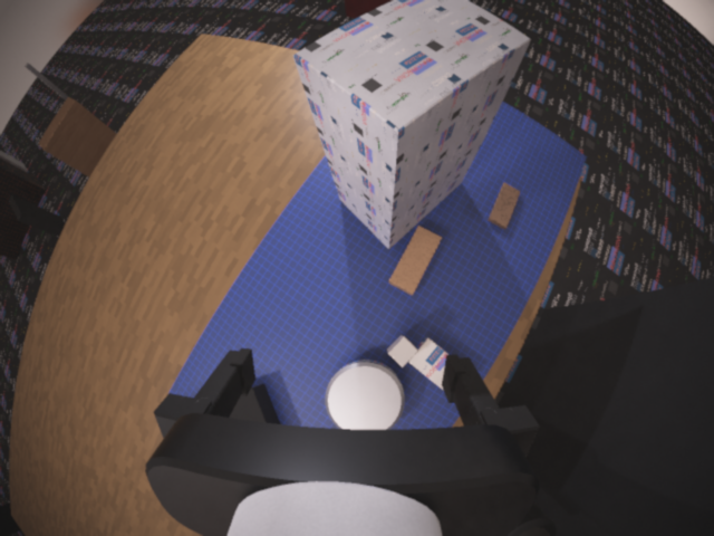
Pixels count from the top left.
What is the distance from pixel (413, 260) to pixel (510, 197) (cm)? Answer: approx. 15.8 cm
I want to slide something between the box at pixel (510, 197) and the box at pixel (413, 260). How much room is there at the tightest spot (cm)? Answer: approx. 7.0 cm
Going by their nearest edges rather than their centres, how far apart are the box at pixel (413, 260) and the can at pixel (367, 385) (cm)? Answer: approx. 8.5 cm
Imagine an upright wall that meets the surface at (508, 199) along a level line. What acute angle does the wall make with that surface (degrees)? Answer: approx. 90°
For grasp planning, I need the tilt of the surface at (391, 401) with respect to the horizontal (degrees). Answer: approx. 0°
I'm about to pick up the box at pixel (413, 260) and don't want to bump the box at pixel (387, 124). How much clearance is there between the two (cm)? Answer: approx. 0.5 cm
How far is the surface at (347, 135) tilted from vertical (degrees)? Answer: approx. 0°
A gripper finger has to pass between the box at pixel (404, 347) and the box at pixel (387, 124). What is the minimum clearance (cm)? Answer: approx. 10.1 cm
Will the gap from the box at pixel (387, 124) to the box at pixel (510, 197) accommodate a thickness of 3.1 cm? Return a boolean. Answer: true
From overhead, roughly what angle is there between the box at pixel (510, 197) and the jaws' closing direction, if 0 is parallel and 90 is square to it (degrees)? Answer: approx. 62°
